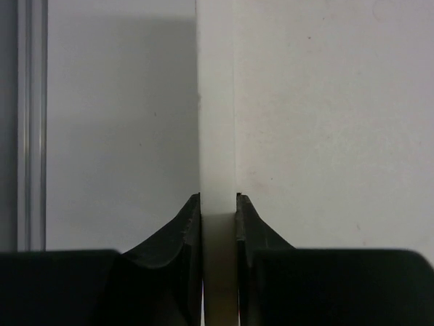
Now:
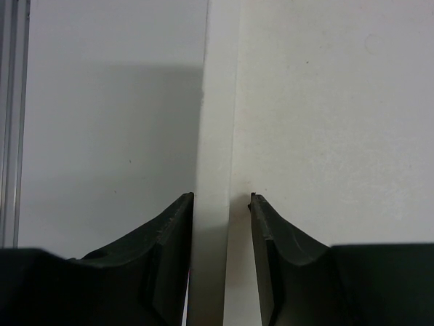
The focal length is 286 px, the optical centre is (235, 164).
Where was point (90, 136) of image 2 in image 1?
[115, 86]
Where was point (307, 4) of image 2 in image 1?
out of view
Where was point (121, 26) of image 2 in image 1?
out of view
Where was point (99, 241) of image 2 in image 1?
[123, 192]
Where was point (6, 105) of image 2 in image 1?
[29, 47]
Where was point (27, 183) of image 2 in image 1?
[53, 130]
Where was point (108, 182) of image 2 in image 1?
[133, 135]
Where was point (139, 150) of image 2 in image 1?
[165, 105]
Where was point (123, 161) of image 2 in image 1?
[149, 115]
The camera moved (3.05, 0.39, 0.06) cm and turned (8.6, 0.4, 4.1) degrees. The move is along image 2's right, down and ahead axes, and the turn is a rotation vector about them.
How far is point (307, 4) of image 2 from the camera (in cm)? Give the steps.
Same point in image 1: out of view, so can't triangulate
Depth ≈ 15.7 cm
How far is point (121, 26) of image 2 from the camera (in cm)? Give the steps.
Same point in image 1: out of view, so can't triangulate
Depth ≈ 40.5 cm
